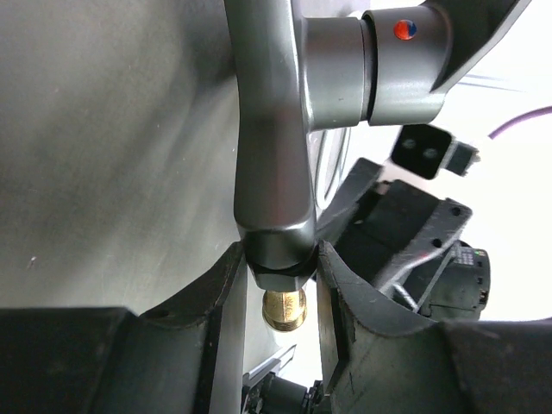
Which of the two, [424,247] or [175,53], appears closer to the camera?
[175,53]

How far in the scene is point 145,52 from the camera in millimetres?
132

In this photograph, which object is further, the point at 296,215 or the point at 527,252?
the point at 527,252

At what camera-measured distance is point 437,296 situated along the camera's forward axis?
0.297 meters

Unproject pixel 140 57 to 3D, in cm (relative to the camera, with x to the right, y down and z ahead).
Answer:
(-5.5, -5.9, 13.0)

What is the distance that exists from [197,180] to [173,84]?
0.187 feet

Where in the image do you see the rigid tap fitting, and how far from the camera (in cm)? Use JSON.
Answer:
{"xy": [268, 129], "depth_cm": 12.7}

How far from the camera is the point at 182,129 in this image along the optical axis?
168 mm

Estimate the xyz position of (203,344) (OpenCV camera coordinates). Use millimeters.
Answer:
(-15, 27, 67)

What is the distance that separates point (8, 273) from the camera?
0.328ft

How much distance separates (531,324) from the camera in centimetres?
3.4

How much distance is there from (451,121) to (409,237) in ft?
2.338

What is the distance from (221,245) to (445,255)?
158mm

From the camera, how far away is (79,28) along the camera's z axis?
0.103 m

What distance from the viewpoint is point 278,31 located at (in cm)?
12.0

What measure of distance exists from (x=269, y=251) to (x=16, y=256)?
79 mm

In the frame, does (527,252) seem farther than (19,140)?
Yes

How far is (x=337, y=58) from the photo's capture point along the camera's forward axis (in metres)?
0.141
